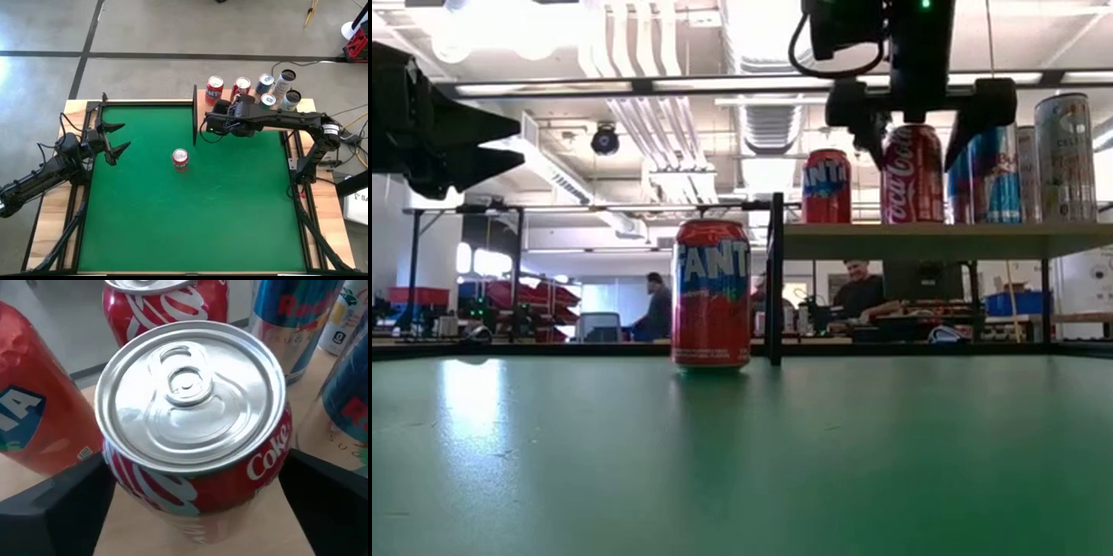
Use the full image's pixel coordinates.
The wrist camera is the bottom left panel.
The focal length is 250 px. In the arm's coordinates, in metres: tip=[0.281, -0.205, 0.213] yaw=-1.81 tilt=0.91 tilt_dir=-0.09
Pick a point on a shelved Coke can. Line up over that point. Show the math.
Shelved Coke can: at (192, 433)
Where the gripper would land: (205, 460)
Offset right in the image ≈ 0.000 m
Offset up in the image ≈ -0.010 m (measured in the arm's xy plane; from this camera angle, the point appears above the landing spot)
Image right, in the arm's axes = (cos(yaw), sin(yaw)) = (cos(-1.81), sin(-1.81)) = (-0.237, -0.972)
Image up, in the arm's axes = (-sin(yaw), cos(yaw)) = (0.972, -0.237)
Move = offset right × image right + offset up × image up = 0.000 × (-0.237, -0.972) + (-0.010) × (0.972, -0.237) = (-0.010, 0.002) m
Goal = tip + move = (0.281, -0.205) + (-0.010, 0.002) = (0.271, -0.203) m
Distance to move = √((-0.010)² + 0.002²) = 0.010 m
Lined up before moving (within 0.02 m)? 0.010 < 0.02, so yes
